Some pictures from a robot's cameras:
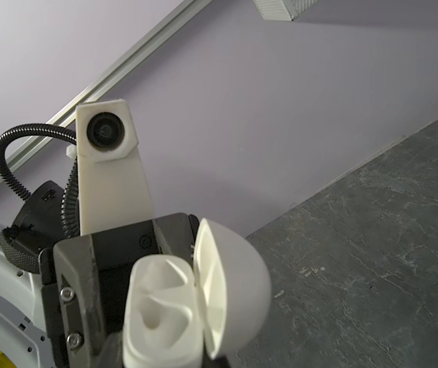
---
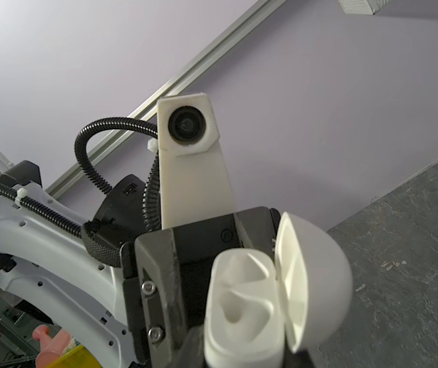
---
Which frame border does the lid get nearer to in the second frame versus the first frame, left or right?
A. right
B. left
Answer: A
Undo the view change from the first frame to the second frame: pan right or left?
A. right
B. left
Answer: A
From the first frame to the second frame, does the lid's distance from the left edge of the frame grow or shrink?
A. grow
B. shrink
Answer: A
